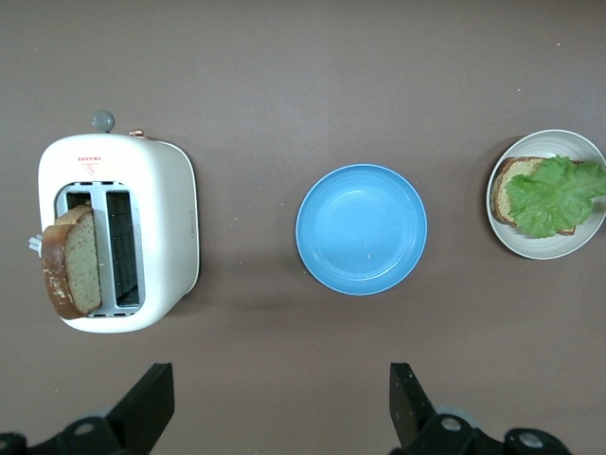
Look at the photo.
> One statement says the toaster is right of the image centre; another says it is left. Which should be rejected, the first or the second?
The first
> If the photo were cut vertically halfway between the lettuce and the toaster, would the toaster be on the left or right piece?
Left
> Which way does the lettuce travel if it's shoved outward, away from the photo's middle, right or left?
Right
